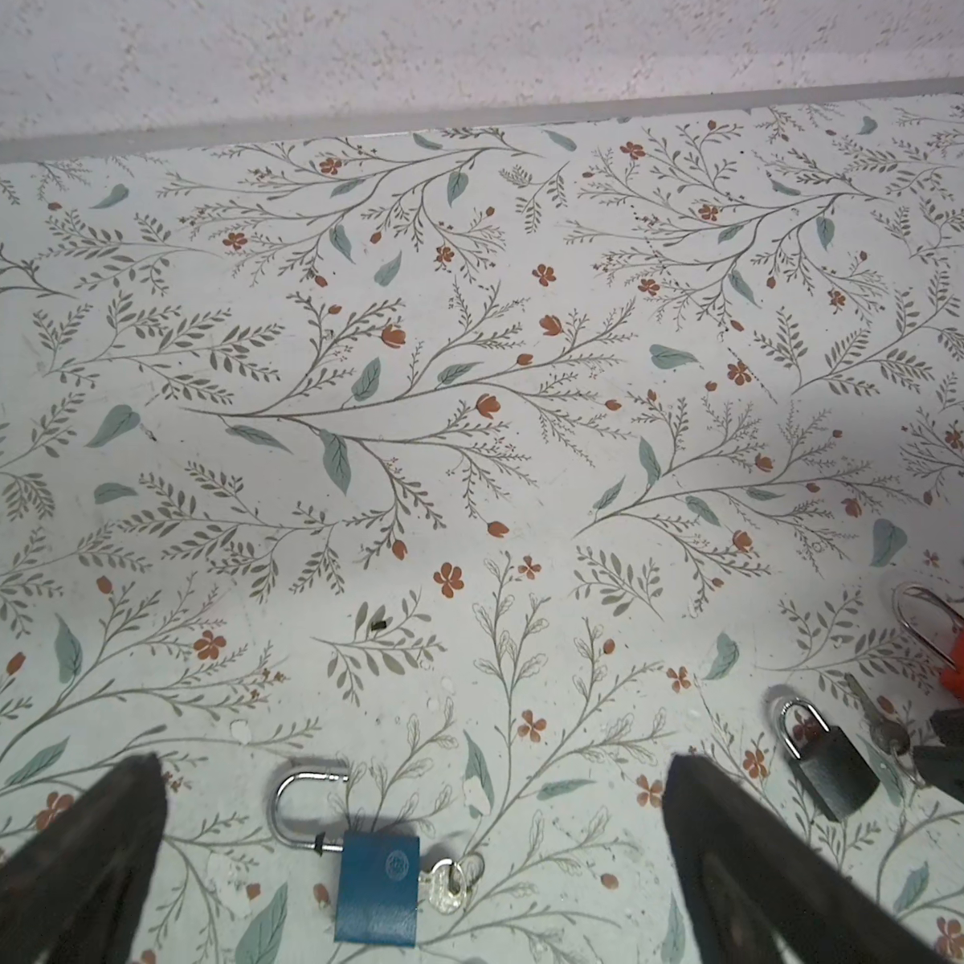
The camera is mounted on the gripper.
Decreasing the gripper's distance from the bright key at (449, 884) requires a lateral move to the right.
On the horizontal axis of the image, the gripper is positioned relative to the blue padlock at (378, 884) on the right.
